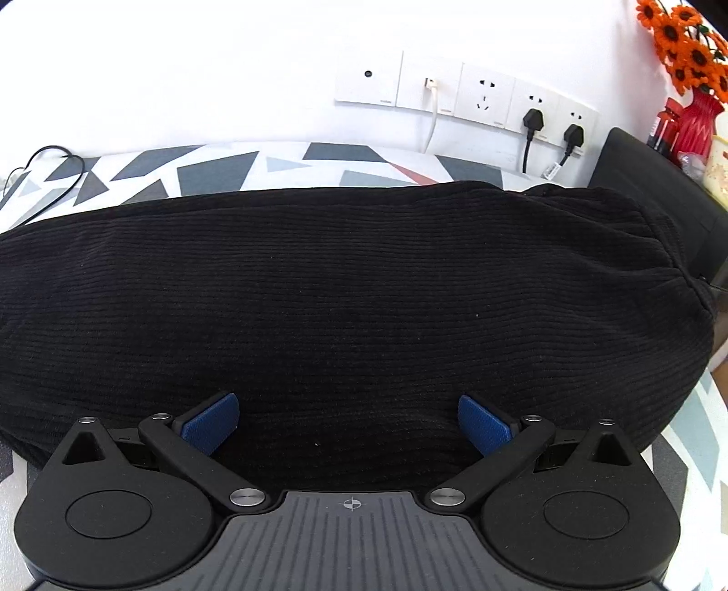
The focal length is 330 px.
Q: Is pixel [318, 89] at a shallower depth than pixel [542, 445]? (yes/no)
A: No.
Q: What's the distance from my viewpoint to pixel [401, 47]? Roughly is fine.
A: ~14 in.
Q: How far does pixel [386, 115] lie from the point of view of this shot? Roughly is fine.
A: ~17 in.
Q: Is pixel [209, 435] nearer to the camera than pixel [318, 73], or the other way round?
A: Pixel [209, 435].
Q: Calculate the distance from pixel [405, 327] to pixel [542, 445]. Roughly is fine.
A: ~4 in.
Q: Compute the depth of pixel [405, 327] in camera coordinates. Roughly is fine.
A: ~6 in.
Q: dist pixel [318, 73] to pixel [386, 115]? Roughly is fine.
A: ~5 in.
